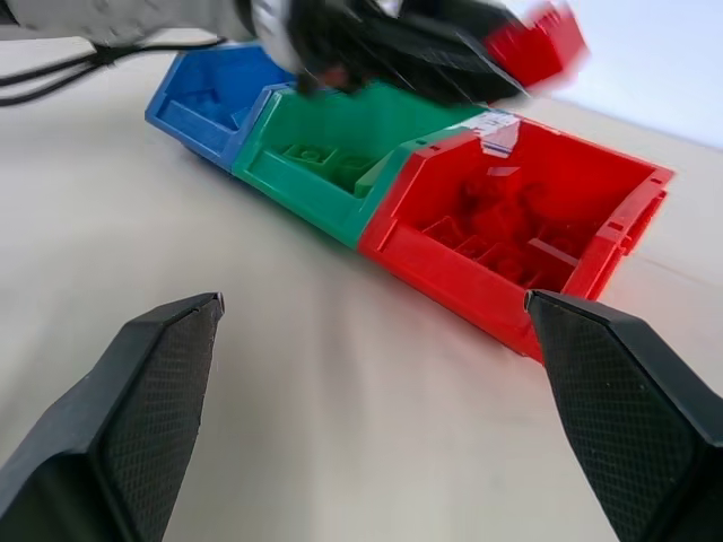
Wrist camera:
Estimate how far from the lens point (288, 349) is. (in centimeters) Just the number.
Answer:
22.8
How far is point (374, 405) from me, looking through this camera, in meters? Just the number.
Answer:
0.207
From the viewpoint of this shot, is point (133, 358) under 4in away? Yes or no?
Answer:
Yes.
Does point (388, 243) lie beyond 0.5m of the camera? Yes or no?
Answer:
No.
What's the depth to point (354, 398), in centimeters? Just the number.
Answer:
20.9
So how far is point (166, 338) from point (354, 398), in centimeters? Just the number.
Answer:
14.8
